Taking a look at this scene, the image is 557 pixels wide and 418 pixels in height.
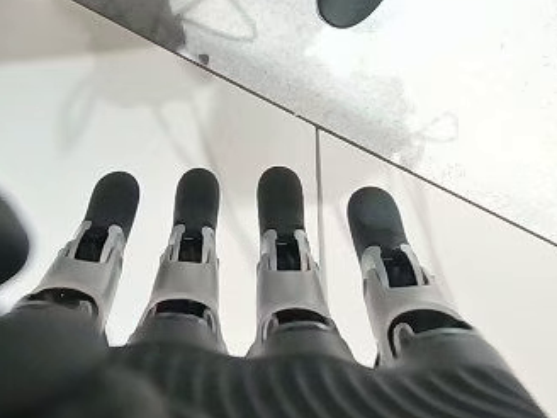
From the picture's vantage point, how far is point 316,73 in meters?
0.572

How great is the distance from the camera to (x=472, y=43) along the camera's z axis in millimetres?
556

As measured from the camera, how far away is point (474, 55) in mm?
560

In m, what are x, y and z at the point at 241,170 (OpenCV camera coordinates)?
(-0.026, -0.027, 0.353)

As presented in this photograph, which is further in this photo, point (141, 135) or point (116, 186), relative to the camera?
point (141, 135)

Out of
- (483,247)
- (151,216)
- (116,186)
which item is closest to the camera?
(116,186)

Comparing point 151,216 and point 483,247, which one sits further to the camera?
point 483,247

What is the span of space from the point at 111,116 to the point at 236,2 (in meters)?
0.276

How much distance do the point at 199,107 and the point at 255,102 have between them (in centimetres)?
8.4

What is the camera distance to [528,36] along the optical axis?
1.807 ft

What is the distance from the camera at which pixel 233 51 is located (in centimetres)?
56.2

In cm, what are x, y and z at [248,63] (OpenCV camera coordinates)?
(-3.4, -16.5, 56.8)

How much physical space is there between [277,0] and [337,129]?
0.158m

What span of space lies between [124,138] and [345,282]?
0.161m

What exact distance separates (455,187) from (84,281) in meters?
0.577

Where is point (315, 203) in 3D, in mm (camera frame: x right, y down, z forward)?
(25, -5, 369)

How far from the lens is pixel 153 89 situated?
39.4 centimetres

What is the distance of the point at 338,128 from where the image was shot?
59.6 centimetres

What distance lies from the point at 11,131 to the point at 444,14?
452 mm

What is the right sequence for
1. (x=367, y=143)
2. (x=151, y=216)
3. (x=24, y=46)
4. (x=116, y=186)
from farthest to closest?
(x=367, y=143)
(x=24, y=46)
(x=151, y=216)
(x=116, y=186)

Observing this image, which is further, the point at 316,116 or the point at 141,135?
the point at 316,116

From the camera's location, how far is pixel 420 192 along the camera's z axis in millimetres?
495

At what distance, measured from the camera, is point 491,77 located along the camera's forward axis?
0.569 m
